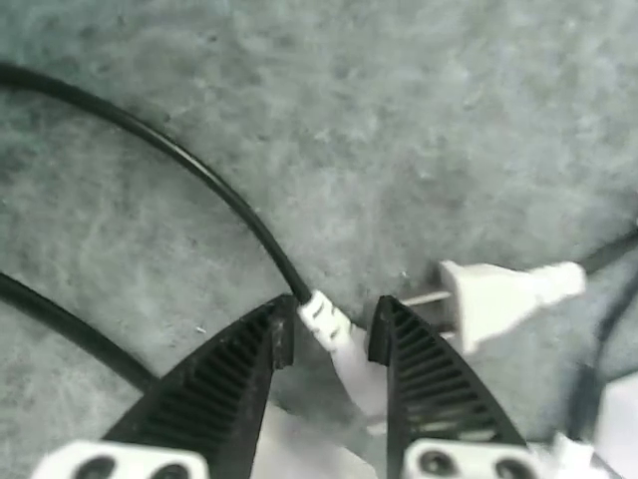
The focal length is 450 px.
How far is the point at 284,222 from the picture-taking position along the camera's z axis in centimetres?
11.5

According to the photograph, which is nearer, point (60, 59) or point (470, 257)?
point (60, 59)

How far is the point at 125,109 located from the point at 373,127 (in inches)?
2.24

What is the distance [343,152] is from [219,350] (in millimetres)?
55

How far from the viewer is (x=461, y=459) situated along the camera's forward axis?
0.073 meters

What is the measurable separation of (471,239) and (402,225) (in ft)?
0.070

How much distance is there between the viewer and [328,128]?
10.9 centimetres

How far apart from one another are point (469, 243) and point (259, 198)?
0.060 meters

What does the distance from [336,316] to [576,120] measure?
0.084 meters

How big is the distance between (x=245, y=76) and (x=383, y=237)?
0.053m

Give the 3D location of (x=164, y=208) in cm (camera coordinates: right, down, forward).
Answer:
(-3.9, -0.8, 10.8)

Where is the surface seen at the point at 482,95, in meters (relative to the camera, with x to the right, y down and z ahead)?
(0.039, -0.037, 0.114)

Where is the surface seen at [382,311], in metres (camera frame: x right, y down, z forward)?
(0.014, 0.018, 0.116)

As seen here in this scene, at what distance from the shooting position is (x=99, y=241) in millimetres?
107

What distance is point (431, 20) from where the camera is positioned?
0.346 feet

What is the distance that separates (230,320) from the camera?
0.121 m

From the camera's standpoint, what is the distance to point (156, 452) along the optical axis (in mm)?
73

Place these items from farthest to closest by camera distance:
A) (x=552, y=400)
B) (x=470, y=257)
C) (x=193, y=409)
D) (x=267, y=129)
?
(x=552, y=400) > (x=470, y=257) > (x=267, y=129) > (x=193, y=409)

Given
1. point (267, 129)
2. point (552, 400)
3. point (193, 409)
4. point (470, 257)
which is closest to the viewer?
point (193, 409)

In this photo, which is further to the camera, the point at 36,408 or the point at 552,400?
the point at 552,400

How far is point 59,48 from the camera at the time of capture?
0.305 feet

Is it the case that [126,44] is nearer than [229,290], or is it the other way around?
[126,44]

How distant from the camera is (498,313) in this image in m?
0.123
